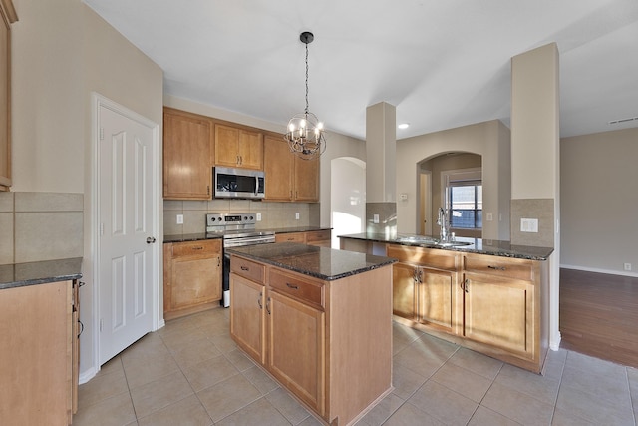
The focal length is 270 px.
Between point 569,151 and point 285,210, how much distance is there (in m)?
5.62

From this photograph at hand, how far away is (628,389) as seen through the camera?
5.92 ft

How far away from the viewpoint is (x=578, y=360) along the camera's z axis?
216 centimetres

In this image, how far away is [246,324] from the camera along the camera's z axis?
2.14 metres

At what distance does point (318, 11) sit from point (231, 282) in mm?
2202

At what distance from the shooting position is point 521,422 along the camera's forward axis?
60.2 inches

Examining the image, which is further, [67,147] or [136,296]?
[136,296]

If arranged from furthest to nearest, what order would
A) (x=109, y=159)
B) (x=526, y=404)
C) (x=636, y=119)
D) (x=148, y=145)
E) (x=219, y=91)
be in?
1. (x=636, y=119)
2. (x=219, y=91)
3. (x=148, y=145)
4. (x=109, y=159)
5. (x=526, y=404)

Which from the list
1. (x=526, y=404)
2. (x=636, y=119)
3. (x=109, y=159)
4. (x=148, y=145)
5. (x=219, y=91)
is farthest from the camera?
(x=636, y=119)

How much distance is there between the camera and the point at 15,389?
4.12 ft

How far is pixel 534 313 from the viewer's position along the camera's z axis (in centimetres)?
197

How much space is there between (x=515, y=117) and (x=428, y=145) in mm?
2692

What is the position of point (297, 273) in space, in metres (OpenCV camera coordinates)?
(-0.13, 0.36, 1.60)

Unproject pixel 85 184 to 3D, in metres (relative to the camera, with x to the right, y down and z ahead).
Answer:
(-1.70, -0.21, 1.95)

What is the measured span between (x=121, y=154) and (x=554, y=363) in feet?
12.9

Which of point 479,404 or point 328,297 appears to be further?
point 479,404

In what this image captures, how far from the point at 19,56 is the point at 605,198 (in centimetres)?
781

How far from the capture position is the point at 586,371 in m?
2.01

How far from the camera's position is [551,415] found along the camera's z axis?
158 cm

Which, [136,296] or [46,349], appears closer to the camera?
[46,349]

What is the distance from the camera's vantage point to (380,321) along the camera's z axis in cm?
170

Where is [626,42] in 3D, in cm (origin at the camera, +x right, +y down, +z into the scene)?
(261, -145, 228)

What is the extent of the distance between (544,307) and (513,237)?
0.64m
